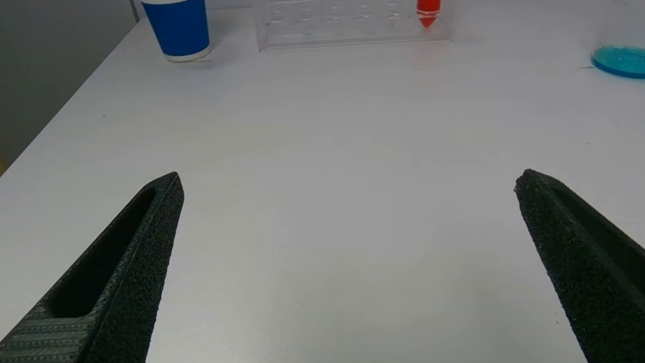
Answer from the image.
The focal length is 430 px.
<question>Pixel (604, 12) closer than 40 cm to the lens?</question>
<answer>no</answer>
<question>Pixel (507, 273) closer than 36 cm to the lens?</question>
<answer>yes</answer>
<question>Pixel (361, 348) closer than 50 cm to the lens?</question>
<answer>yes</answer>
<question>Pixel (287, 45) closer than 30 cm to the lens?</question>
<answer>no</answer>
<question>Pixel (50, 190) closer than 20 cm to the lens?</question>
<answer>no</answer>
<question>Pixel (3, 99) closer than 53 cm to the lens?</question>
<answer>no</answer>
